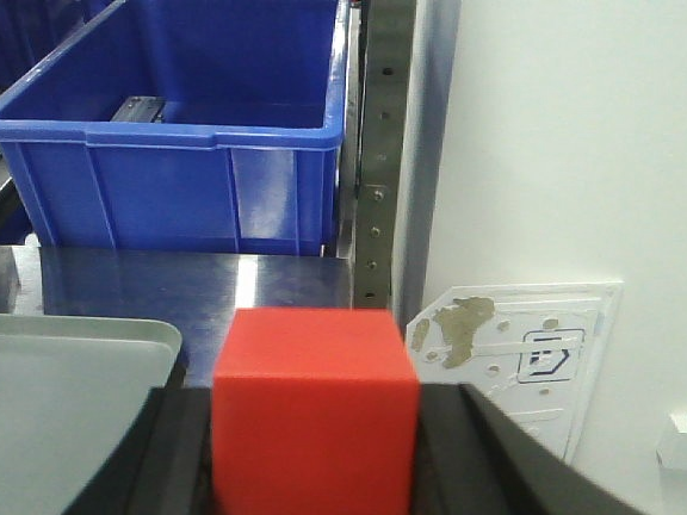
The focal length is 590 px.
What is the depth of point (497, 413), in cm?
10.1
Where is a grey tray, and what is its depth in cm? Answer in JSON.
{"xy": [36, 396], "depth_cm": 42.8}
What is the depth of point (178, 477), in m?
0.089
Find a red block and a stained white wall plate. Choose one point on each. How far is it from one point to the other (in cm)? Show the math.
Red block: at (316, 390), depth ≈ 9.2 cm
Stained white wall plate: at (526, 342), depth ≈ 88.6 cm
Gap across the image ≈ 33.4 cm
Depth gap = 88.6 - 9.2 = 79.4 cm
Straight-line distance = sqrt(gap across the image^2 + depth gap^2) = sqrt(33.4^2 + 79.4^2) = 86.1 cm
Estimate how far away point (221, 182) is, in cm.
57.9
